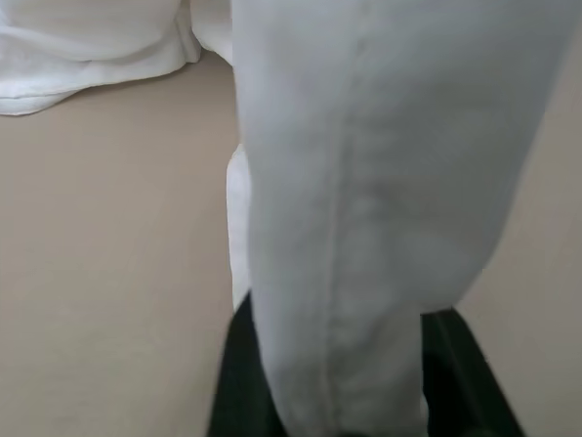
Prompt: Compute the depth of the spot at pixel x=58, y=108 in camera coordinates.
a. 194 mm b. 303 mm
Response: a

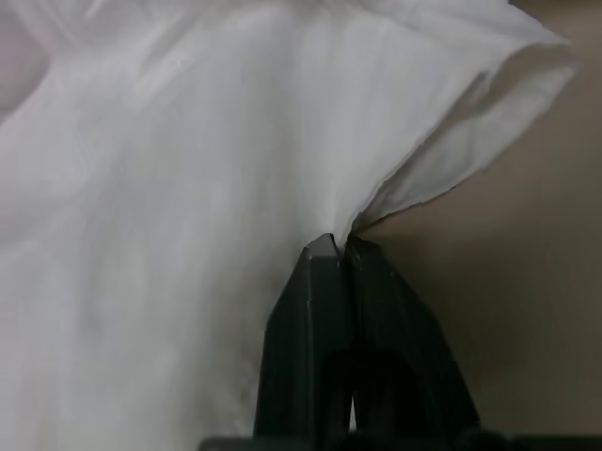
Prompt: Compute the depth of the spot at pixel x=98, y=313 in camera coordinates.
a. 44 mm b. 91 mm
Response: b

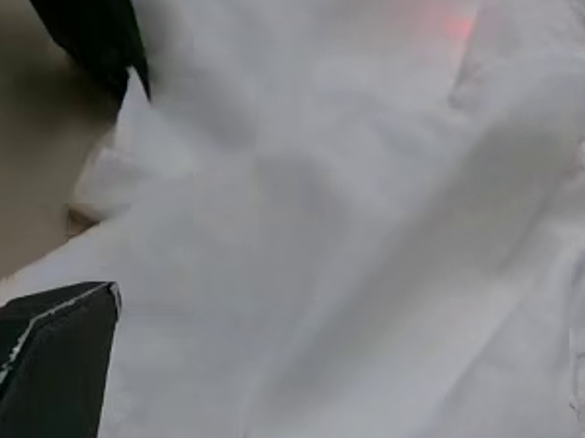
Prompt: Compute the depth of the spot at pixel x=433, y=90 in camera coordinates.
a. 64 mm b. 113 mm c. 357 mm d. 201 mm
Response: c

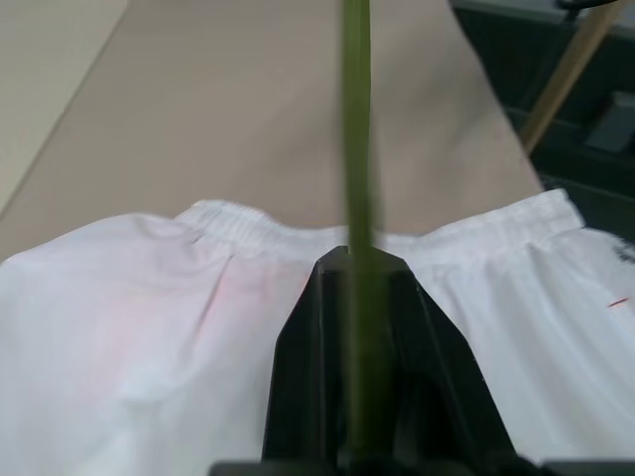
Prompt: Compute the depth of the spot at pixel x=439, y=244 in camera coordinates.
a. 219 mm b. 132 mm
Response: a

